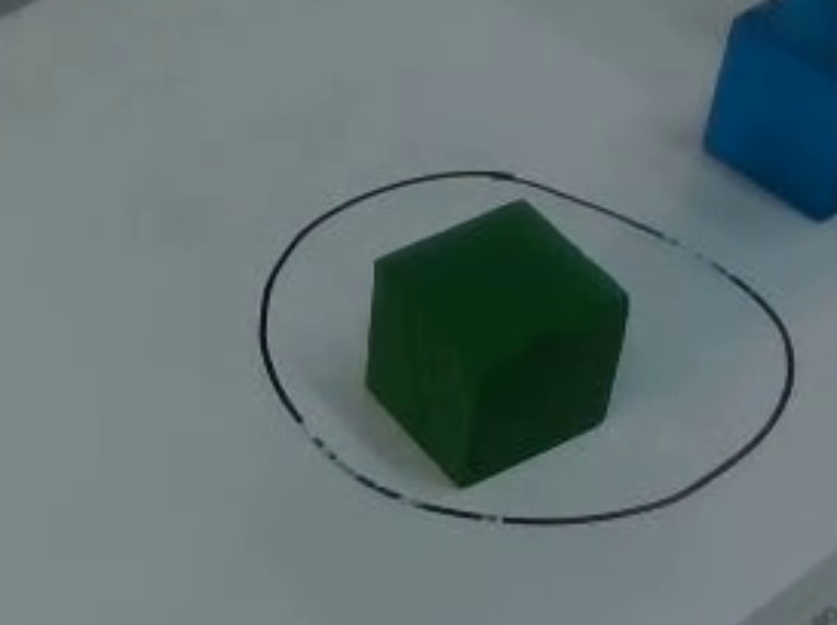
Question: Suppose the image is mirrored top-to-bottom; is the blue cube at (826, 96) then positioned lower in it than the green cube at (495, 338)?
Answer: yes

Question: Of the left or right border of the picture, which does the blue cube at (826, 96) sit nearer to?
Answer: right

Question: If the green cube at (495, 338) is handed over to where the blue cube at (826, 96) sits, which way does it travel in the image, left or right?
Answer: right

